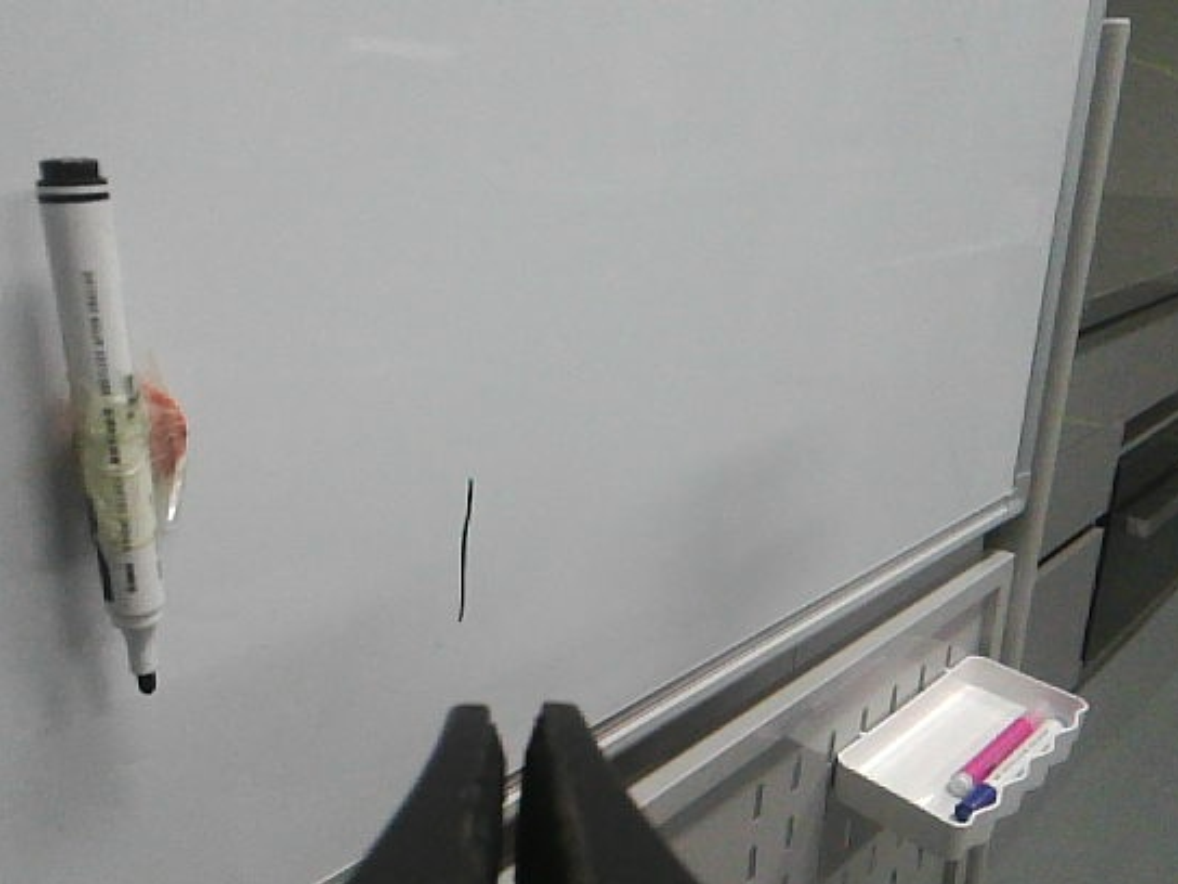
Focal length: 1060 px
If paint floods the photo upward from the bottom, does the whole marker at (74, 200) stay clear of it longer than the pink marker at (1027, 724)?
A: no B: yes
B
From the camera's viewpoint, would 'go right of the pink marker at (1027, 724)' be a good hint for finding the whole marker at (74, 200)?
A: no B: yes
A
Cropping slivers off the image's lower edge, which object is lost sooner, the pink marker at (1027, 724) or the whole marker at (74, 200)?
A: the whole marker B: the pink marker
B
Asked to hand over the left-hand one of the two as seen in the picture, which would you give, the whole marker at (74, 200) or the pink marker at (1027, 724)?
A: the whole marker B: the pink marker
A
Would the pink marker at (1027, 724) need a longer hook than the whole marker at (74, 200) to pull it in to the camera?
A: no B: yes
B
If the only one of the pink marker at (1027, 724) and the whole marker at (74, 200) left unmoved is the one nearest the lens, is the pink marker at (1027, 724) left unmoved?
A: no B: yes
A
